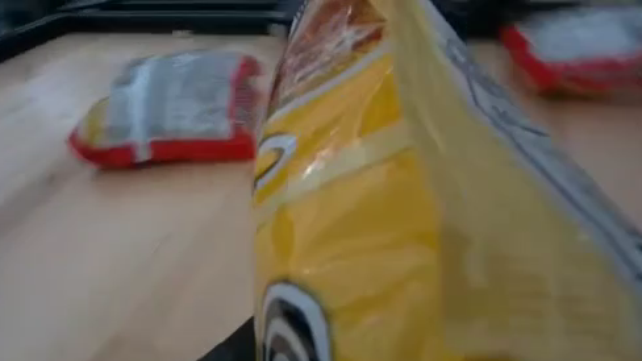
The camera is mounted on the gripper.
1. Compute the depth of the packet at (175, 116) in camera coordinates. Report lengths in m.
0.277 metres
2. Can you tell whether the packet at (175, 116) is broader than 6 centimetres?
Yes
